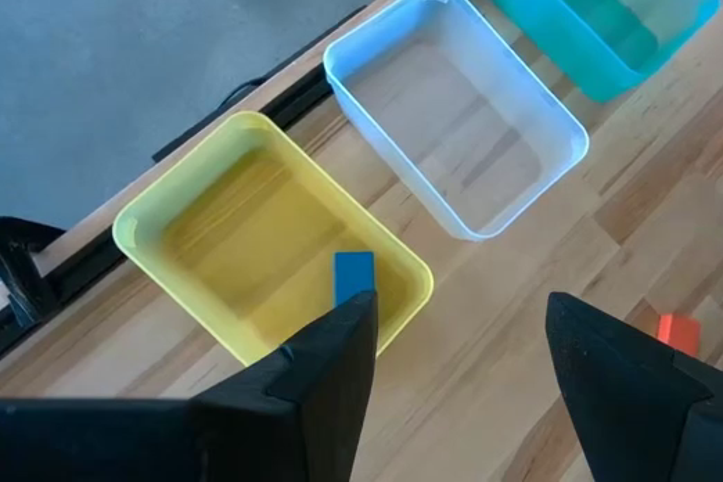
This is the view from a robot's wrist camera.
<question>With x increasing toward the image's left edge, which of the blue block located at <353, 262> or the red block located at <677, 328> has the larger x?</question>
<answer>The blue block.</answer>
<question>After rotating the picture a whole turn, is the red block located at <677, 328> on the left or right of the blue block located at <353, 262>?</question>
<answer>Right.</answer>
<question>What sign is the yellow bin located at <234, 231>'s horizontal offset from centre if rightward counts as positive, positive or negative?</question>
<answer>Negative.</answer>
